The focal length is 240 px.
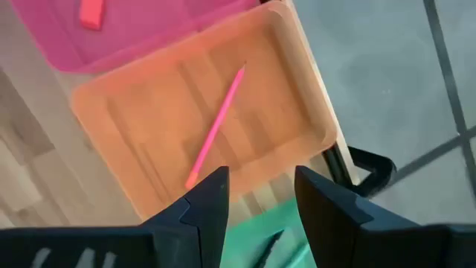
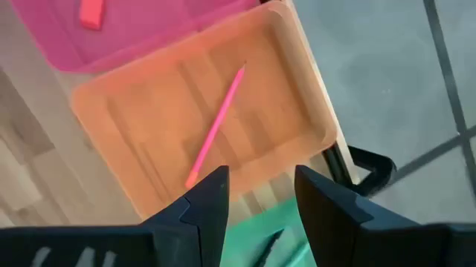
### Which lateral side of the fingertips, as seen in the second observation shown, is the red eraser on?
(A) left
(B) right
A

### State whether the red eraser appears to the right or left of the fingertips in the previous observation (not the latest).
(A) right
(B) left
B

